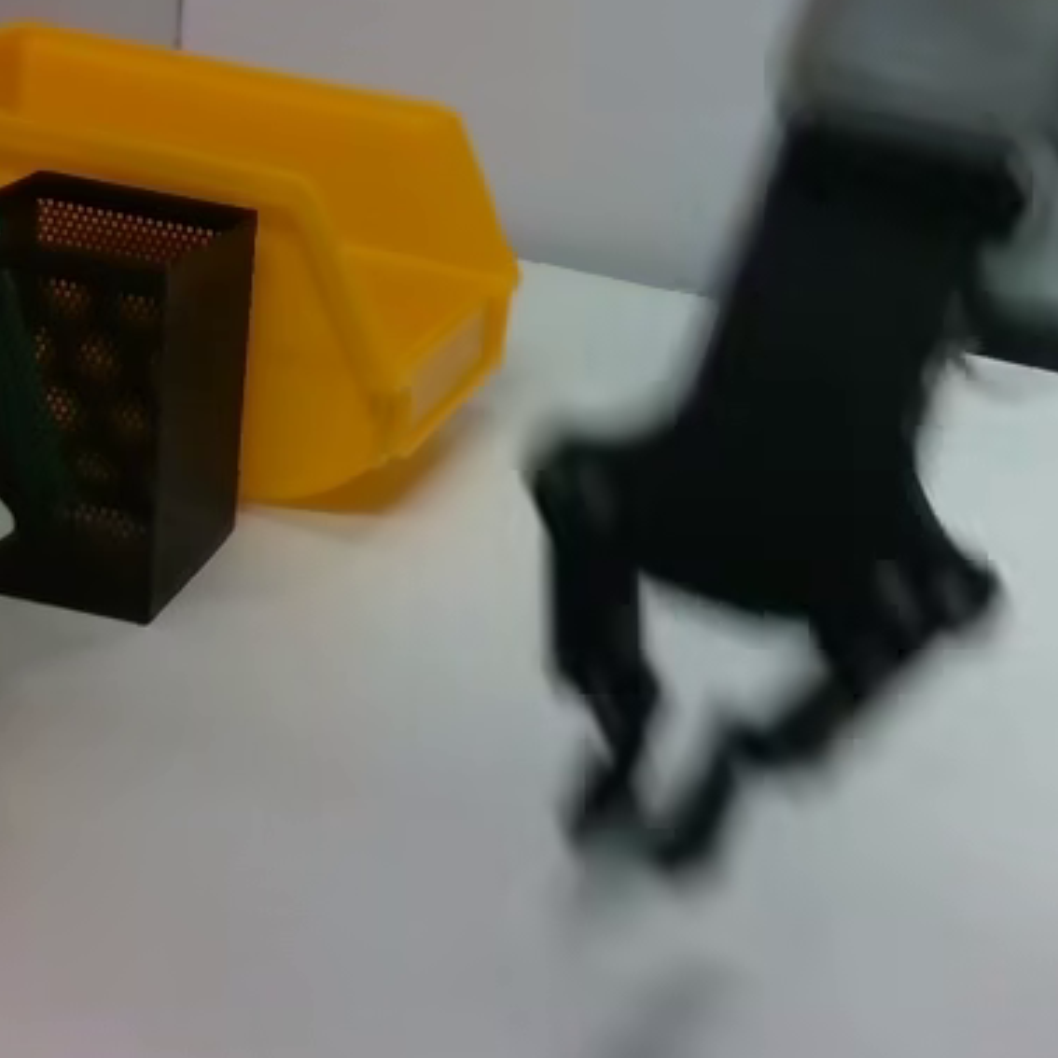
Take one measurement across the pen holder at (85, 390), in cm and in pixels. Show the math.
Actual size ≈ 13.1 cm
Edges: (63, 607), (91, 179)
Size in pixels = √((91 − 63)² + (607 − 179)²) = 429 px
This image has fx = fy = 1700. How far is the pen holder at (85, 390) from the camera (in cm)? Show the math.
Depth = focal length × actual size ÷ size in pixels = 1700 × 13.1 ÷ 429 = 51.9 cm
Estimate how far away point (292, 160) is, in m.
0.649
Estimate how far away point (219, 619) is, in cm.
50.5
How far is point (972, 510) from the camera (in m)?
0.653
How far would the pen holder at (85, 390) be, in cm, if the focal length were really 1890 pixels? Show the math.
Depth = focal length × actual size ÷ size in pixels = 1890 × 13.1 ÷ 429 = 57.7 cm
